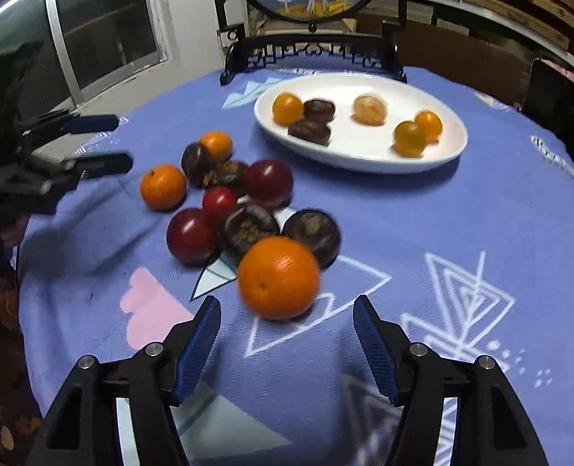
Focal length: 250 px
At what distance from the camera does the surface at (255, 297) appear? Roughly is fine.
13 cm.
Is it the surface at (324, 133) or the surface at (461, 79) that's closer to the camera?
The surface at (324, 133).
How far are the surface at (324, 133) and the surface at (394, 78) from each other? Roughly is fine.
38 cm.
